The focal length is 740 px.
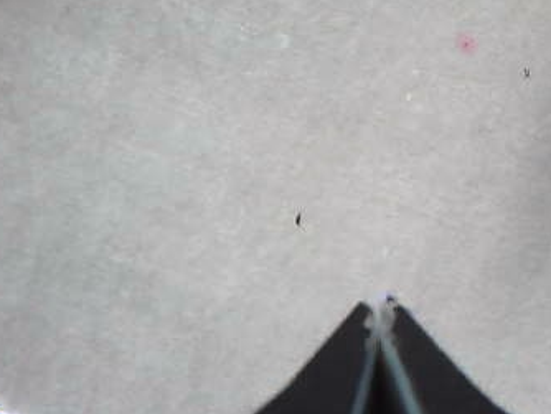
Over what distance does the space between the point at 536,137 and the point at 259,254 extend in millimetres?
160

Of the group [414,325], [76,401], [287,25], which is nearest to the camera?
[414,325]

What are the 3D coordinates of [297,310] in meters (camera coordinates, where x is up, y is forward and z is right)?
(-0.052, 0.374, 0.011)

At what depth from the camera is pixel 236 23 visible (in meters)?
0.397

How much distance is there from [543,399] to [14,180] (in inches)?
11.13

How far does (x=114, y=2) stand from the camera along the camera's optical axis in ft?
1.309

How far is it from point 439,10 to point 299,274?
0.163 m

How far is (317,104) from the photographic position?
39.0 centimetres

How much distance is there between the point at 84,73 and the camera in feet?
1.291

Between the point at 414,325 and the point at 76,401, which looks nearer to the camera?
the point at 414,325

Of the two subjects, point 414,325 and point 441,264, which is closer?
point 414,325

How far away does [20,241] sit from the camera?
0.381 metres

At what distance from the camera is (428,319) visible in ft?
1.219

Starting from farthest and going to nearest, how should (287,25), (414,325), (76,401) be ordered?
1. (287,25)
2. (76,401)
3. (414,325)

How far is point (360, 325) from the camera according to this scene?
11.4 cm

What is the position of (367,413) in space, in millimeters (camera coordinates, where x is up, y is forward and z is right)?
(-29, 105, 13)

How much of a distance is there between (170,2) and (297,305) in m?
0.172

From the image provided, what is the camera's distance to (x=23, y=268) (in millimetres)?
379

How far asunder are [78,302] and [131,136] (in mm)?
85

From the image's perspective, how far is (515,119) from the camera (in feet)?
1.269

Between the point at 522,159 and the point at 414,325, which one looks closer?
the point at 414,325

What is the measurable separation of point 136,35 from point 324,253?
14.9 centimetres

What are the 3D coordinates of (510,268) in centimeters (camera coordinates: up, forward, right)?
(-3.2, 37.4, 12.1)
